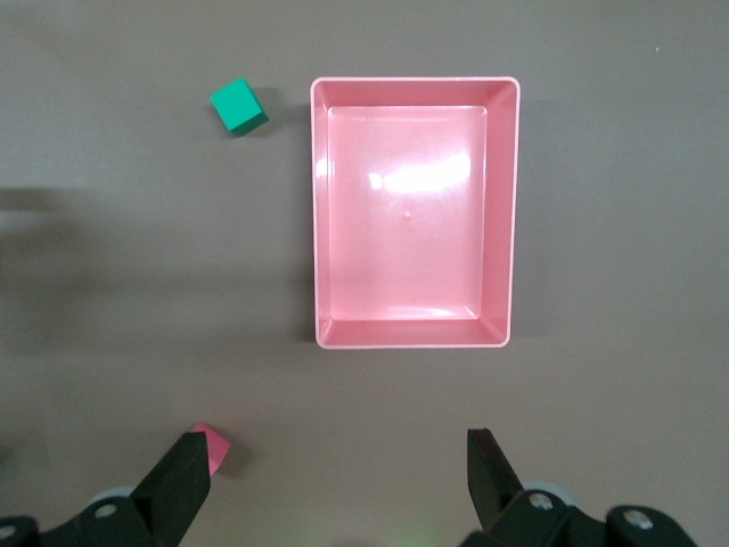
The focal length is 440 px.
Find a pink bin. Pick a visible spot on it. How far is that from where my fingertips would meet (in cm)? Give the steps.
Where the fingertips would meet: at (338, 435), depth ≈ 16.4 cm
Pink bin: at (509, 205), depth ≈ 54.1 cm
Ahead = object depth - fingertip depth = 54.1 - 16.4 = 37.7 cm
Right of the fingertips ≈ 18.6 cm
Down from the fingertips ≈ -14.5 cm
Total distance = sqrt(ahead^2 + right^2 + down^2) = sqrt(37.7^2 + 18.6^2 + (-14.5)^2) = 44.5 cm
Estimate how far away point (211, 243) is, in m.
0.627
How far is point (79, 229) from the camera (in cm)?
62.3
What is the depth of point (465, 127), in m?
0.602
